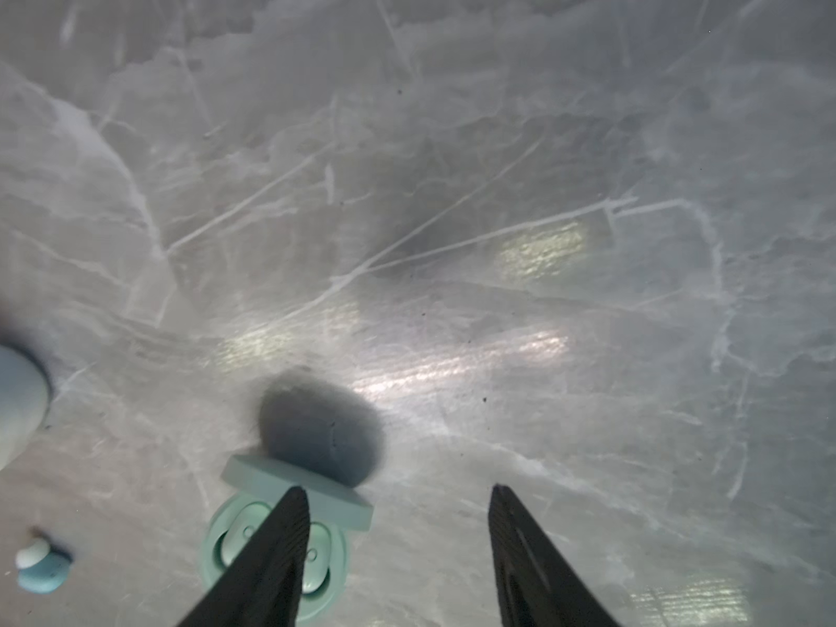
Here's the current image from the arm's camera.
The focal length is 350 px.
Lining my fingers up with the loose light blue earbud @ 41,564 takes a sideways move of 0.185 m to the left.
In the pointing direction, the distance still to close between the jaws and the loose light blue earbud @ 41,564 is 0.046 m.
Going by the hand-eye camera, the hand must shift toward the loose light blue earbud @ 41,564 down.
